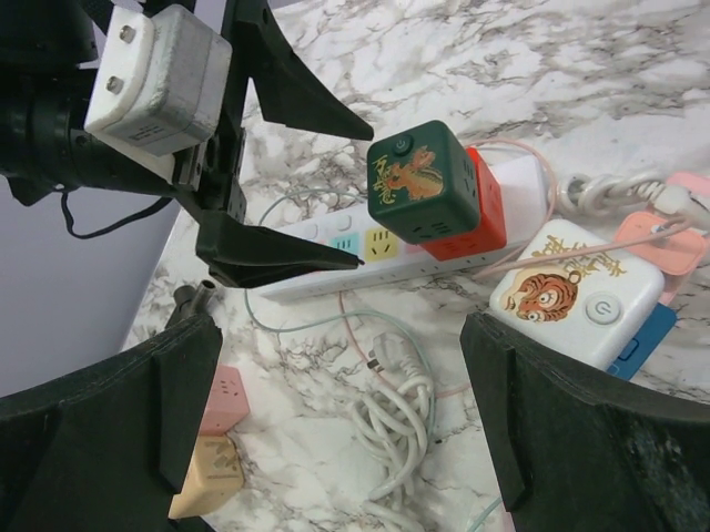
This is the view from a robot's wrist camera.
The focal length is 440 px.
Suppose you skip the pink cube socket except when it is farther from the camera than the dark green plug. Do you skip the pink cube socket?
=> no
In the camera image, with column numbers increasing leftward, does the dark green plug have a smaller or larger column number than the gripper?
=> smaller
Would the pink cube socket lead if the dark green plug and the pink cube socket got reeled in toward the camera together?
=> no
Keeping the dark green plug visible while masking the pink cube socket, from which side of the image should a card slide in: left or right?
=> left
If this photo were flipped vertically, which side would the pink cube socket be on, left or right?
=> left
